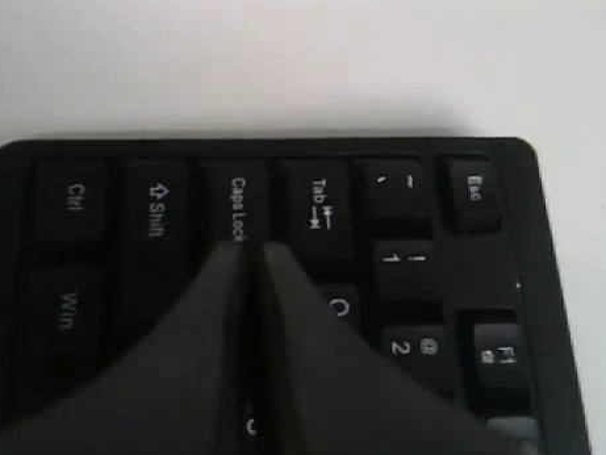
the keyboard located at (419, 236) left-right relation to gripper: Right.
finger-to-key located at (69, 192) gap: 5 cm.
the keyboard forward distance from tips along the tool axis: 3 cm.
